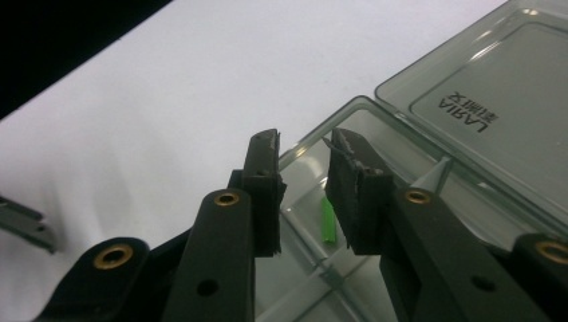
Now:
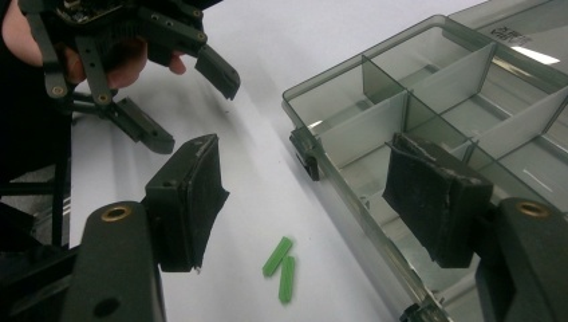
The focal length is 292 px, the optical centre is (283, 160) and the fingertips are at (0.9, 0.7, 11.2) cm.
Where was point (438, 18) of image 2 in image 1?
[361, 99]
